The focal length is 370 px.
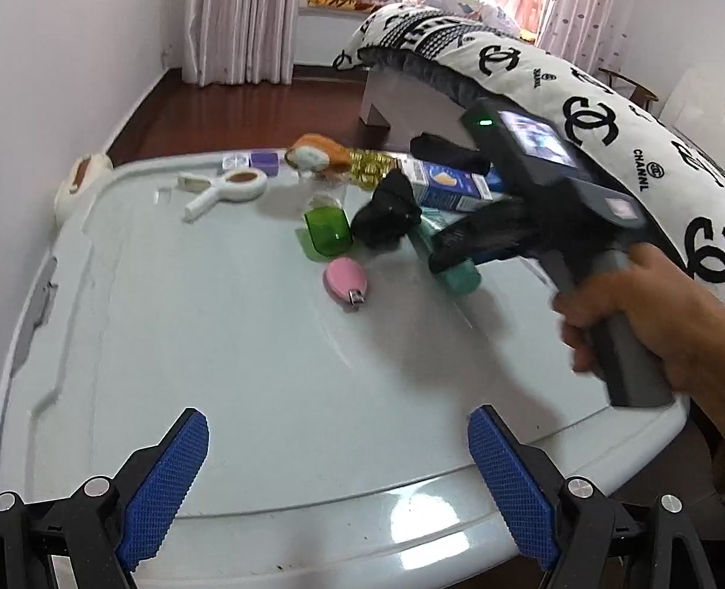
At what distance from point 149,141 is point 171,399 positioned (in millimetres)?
1344

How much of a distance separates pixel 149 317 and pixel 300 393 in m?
0.127

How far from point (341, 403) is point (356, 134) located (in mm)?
1374

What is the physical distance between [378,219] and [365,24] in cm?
120.7

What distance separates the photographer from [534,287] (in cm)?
35.3

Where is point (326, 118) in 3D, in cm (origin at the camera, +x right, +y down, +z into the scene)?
(-14.6, -76.3, 146.2)

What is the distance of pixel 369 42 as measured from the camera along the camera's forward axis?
96.4 cm

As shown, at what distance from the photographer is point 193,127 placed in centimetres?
126.2

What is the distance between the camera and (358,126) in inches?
57.11

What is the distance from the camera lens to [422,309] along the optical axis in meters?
0.298

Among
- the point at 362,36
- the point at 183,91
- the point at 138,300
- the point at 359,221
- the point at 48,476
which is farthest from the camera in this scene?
the point at 183,91

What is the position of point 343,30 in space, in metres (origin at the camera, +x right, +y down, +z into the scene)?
(-0.080, -1.436, 1.619)

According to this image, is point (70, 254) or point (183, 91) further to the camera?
point (183, 91)

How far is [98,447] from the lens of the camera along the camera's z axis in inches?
6.53

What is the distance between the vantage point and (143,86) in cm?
113.4

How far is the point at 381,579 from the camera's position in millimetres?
152

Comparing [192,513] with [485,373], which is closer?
[192,513]

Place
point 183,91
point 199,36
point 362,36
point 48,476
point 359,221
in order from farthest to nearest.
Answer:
point 183,91 > point 199,36 > point 362,36 > point 359,221 > point 48,476

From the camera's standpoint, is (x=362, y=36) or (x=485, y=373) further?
(x=362, y=36)

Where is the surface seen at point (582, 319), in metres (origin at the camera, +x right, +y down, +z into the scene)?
(0.122, 0.012, 0.178)

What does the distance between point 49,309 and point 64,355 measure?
0.162ft

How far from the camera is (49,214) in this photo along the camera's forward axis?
560mm

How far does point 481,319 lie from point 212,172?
307mm
